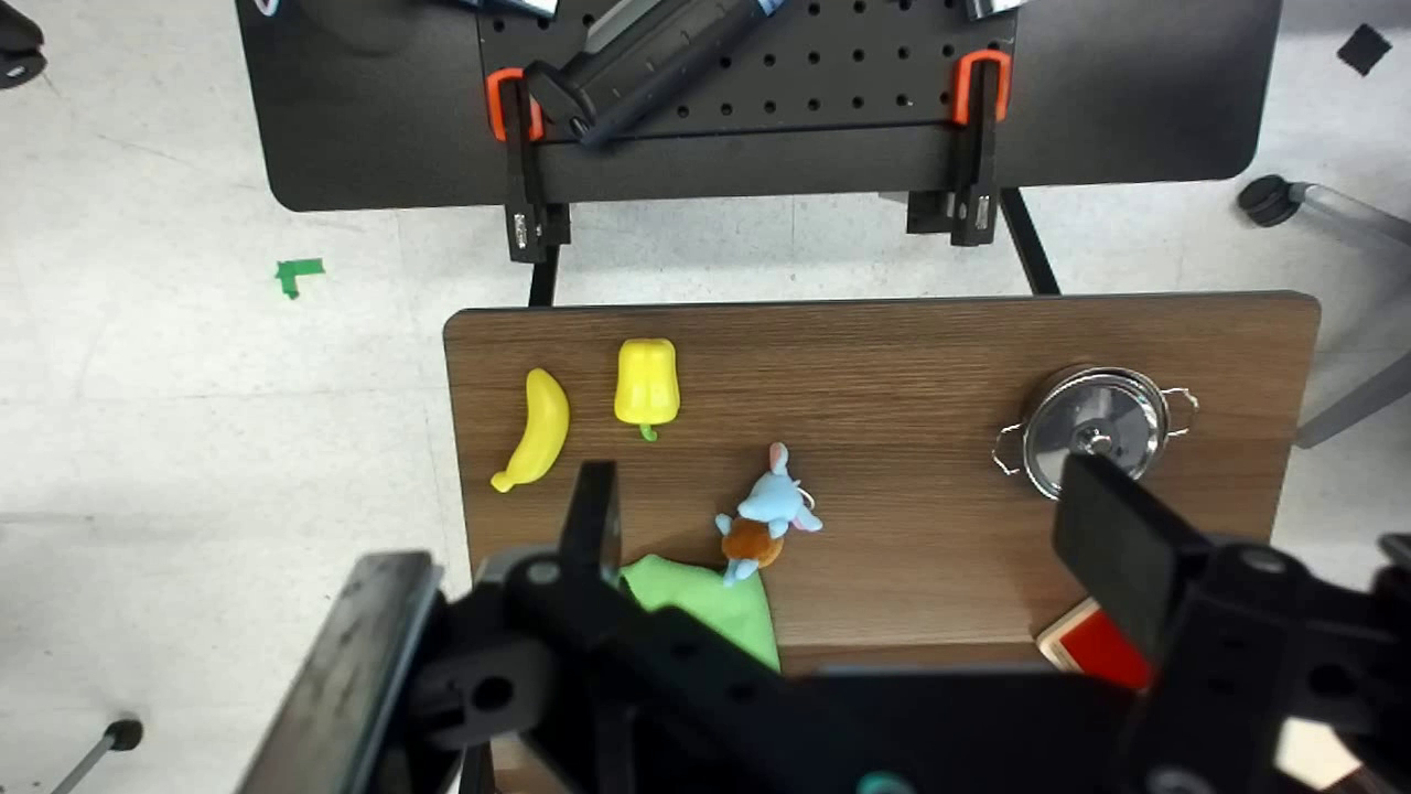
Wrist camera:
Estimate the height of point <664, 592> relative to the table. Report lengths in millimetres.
30 millimeters
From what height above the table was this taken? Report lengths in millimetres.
544 millimeters
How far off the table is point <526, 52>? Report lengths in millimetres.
40 millimeters
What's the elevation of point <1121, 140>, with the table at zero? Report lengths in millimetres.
37 millimeters
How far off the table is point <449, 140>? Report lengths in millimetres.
34 millimeters
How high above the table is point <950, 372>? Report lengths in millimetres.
0 millimeters
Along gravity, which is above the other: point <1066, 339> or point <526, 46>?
Point <526, 46>
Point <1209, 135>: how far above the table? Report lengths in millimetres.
37 millimeters
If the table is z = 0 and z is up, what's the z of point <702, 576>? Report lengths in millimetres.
24 millimeters
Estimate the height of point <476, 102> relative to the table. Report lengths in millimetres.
32 millimeters
